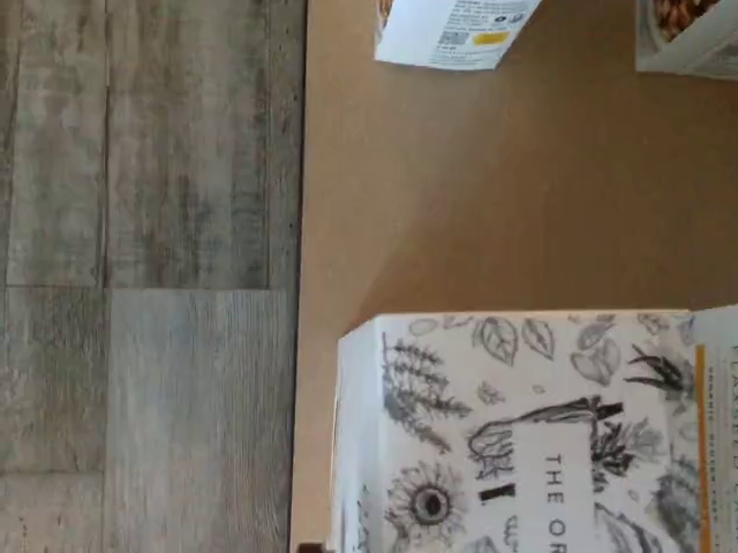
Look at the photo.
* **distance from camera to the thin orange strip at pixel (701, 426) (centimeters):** 13.5
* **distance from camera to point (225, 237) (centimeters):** 38.4
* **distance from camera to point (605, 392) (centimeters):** 13.3
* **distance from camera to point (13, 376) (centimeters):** 36.3
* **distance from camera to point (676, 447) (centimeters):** 13.3
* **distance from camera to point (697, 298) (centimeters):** 33.2
